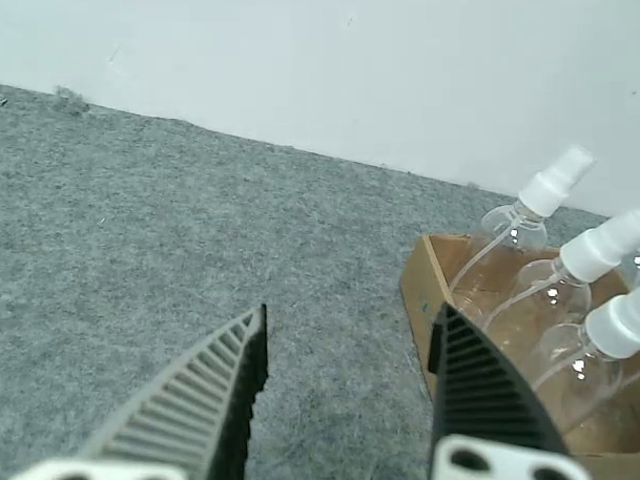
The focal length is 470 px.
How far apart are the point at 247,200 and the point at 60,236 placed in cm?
14.6

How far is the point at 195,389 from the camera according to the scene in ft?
0.306

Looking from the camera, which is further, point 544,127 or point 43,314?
point 544,127

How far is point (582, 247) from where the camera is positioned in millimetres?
260

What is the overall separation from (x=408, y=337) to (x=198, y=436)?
28.1 cm

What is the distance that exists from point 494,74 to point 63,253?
396 mm

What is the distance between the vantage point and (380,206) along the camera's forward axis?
447mm

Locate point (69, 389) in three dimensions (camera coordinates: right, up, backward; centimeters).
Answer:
(-13.7, -8.2, -26.2)

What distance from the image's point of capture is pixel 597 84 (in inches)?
17.93

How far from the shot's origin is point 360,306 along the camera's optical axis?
35.8 centimetres

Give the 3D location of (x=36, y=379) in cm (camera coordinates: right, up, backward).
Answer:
(-15.5, -7.7, -26.1)

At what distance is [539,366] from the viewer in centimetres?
27.9

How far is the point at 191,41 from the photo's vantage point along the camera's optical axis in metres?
0.435

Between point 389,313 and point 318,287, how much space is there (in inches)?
2.24

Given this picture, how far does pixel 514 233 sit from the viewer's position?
1.069 feet

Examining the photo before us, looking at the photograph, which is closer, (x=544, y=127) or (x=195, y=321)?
(x=195, y=321)
